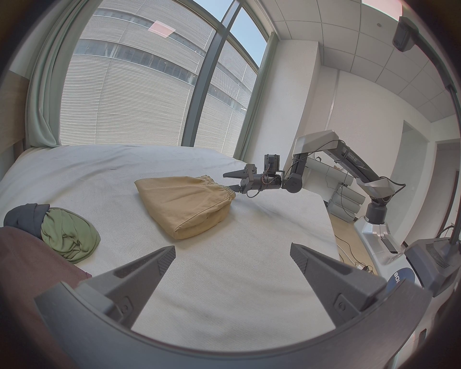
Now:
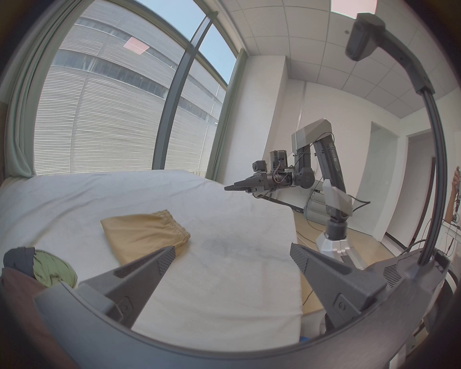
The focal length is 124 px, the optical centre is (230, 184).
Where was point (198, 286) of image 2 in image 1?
[247, 255]
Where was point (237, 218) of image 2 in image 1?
[273, 195]
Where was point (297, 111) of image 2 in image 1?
[329, 101]
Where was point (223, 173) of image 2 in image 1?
[250, 157]
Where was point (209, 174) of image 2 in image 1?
[236, 156]
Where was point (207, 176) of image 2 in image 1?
[235, 158]
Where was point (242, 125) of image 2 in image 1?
[272, 110]
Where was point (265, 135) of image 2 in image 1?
[296, 121]
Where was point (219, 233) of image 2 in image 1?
[259, 206]
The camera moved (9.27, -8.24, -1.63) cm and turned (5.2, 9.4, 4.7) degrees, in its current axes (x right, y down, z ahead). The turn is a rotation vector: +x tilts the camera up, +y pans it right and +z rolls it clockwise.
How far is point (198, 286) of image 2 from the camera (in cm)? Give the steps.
In image 1: (247, 255)
Lens distortion: too large to triangulate
Depth by eye ≈ 25.6 cm
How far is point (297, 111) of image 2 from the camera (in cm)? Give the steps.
In image 1: (329, 101)
Lens distortion: too large to triangulate
Depth by eye ≈ 224.5 cm
